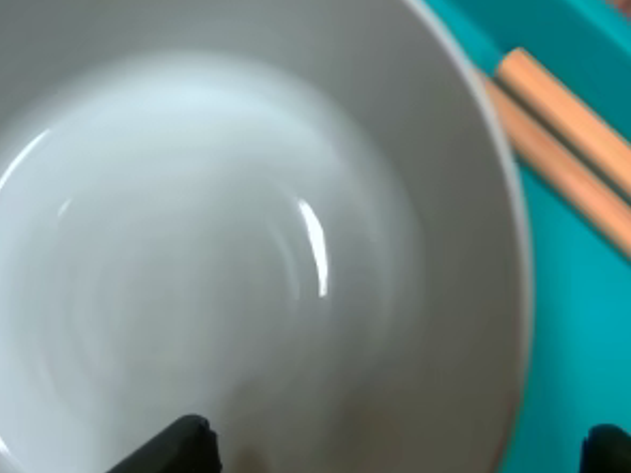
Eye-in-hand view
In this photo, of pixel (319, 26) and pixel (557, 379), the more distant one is pixel (557, 379).
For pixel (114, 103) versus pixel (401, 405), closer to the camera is pixel (401, 405).
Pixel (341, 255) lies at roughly 5 in from the camera.
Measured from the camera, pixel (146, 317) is 5 in away.
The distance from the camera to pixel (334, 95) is 5 in.
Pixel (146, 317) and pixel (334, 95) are 2 in apart.
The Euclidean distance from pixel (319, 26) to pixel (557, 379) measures 3 in.
